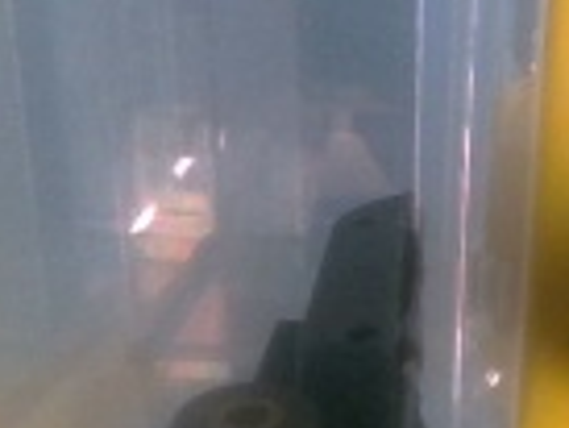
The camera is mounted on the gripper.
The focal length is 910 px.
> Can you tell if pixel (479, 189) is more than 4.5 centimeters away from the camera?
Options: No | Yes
Yes
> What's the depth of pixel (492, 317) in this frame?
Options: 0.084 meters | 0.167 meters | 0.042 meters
0.084 meters
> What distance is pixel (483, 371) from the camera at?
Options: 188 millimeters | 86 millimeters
86 millimeters
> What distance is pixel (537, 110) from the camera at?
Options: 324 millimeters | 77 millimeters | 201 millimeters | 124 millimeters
77 millimeters
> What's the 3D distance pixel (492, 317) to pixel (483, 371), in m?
0.006 meters
